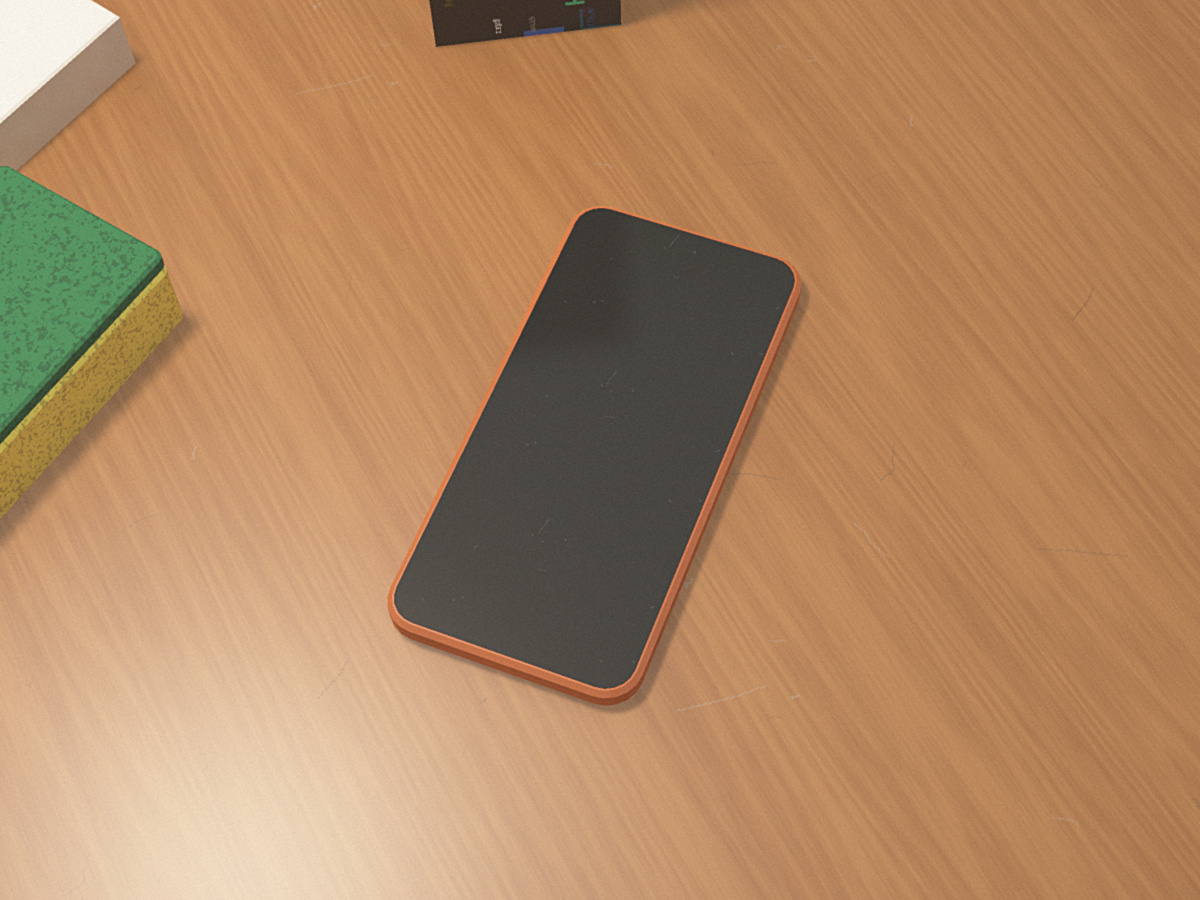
- the phone at (597, 456) range from camera: 55.6 cm
- the spot at (576, 111) range from camera: 63.1 cm
- the spot at (167, 307) range from camera: 58.1 cm
- the spot at (309, 256) range from camera: 60.4 cm
